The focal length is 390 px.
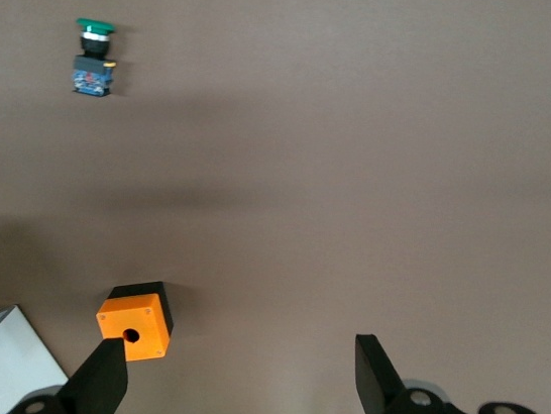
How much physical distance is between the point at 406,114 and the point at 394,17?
11.2 centimetres

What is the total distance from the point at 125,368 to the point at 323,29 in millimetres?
409

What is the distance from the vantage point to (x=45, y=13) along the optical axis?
42.4cm

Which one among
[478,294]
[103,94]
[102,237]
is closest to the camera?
[103,94]

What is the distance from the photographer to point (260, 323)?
57.5 centimetres

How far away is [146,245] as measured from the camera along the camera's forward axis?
0.525m

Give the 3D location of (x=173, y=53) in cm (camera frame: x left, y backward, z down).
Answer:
(11.8, -44.4, -17.8)

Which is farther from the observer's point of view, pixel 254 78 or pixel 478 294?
pixel 478 294

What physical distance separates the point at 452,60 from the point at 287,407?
0.560 metres

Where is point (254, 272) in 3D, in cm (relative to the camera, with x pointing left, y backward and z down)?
(2.9, -54.5, 9.0)

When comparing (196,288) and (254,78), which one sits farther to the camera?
(196,288)

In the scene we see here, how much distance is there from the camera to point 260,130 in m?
0.479

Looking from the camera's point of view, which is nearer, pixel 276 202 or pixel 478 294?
pixel 276 202

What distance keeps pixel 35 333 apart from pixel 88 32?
0.429 meters

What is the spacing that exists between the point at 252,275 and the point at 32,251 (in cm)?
30.1

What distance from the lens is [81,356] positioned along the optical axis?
58.0 cm

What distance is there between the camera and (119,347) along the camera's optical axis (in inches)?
6.08

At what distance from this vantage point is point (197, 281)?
0.546 m

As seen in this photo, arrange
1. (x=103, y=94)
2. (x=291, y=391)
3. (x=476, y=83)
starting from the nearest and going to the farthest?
(x=103, y=94)
(x=476, y=83)
(x=291, y=391)

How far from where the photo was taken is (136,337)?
51.0 cm

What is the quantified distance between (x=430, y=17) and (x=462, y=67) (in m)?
0.071

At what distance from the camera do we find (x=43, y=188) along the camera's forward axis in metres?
0.492

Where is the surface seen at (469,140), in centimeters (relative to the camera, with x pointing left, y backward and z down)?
(-24.5, -49.5, -8.4)
